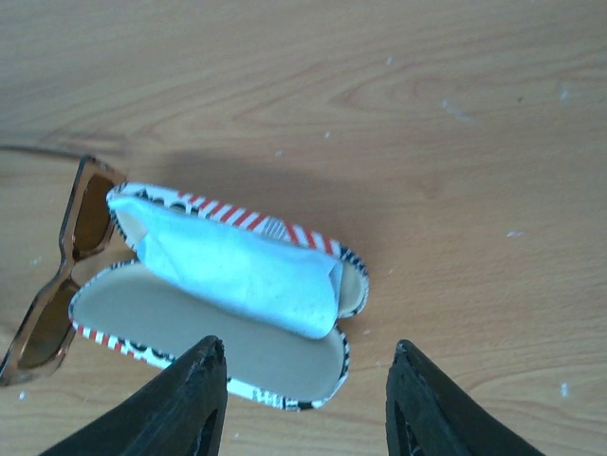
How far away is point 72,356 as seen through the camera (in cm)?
24.7

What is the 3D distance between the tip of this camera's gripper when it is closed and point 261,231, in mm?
104

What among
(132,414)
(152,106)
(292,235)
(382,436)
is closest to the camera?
(132,414)

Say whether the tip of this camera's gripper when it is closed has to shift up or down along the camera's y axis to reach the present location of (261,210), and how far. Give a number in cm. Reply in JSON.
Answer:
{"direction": "up", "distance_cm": 4.3}

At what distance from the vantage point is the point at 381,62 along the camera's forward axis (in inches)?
10.26

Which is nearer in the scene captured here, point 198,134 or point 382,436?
point 382,436

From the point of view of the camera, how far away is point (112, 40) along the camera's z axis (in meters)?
0.300

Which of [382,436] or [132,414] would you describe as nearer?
[132,414]

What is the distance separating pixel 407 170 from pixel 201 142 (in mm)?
146

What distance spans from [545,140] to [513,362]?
0.138 metres

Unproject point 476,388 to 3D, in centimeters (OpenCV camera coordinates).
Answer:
(9.8, 9.1, 20.8)

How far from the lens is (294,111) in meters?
0.262

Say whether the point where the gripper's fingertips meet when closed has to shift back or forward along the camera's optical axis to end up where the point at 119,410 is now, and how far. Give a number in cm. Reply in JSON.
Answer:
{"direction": "back", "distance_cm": 3.6}

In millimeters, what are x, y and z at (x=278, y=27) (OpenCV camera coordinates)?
(-19, -151, 279)

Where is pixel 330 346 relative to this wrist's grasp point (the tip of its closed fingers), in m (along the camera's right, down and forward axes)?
(0.014, 0.035, 0.114)

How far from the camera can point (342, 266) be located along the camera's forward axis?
188mm

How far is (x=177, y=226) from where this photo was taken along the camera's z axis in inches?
8.14

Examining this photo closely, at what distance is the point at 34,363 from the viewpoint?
227mm

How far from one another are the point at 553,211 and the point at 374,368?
14.4 cm

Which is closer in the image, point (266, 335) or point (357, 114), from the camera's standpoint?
point (266, 335)

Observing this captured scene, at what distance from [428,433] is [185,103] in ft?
0.887

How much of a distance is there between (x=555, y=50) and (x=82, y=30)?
1.186ft

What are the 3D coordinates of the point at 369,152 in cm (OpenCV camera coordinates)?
(4.4, -4.9, 24.8)

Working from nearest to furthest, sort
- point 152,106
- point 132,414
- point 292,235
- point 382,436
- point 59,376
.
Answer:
point 132,414 → point 292,235 → point 382,436 → point 59,376 → point 152,106

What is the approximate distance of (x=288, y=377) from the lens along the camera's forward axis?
19.3 cm

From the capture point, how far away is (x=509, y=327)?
212 mm

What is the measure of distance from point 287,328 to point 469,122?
176 mm
